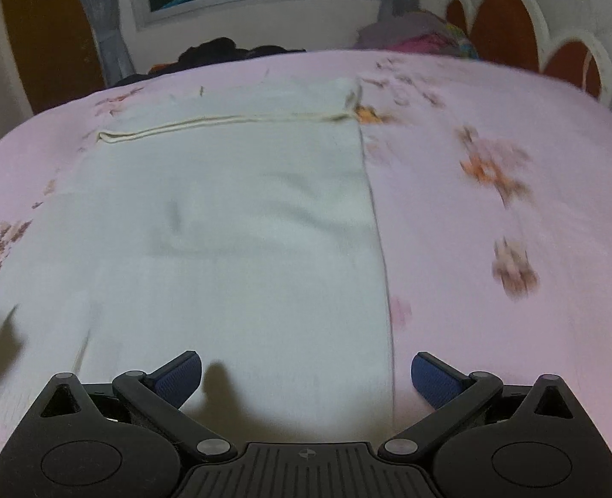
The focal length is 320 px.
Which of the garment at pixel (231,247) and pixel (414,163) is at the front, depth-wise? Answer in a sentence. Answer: Between the garment at pixel (231,247) and pixel (414,163), the one closer to the camera is the garment at pixel (231,247).
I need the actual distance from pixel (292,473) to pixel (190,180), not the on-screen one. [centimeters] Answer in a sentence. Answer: A straight line from pixel (292,473) to pixel (190,180) would be 29.0 centimeters long.
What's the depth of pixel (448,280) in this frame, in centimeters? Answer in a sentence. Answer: The depth of pixel (448,280) is 19.8 centimeters.
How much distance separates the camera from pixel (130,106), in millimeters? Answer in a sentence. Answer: Seen from the camera, pixel (130,106) lies at a depth of 511 millimeters.
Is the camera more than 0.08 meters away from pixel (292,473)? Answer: no
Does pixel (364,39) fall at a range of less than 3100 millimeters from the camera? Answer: yes
